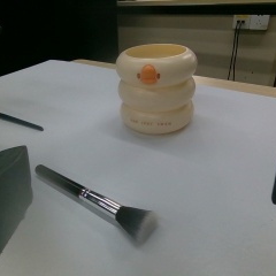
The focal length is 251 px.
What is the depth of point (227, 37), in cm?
138.9
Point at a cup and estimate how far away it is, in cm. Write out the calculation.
Location: (157, 89)
Endpoints: (118, 89), (194, 89)
Size in pixels = 194 − 118 = 76 px
Real size ≈ 9.6 cm
Distance from the camera = focal length × real size ÷ size in pixels = 251 × 9.6 ÷ 76 = 31.7 cm
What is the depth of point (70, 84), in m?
0.53
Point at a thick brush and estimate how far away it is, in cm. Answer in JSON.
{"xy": [94, 202], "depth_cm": 22.4}
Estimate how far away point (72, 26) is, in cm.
113.4
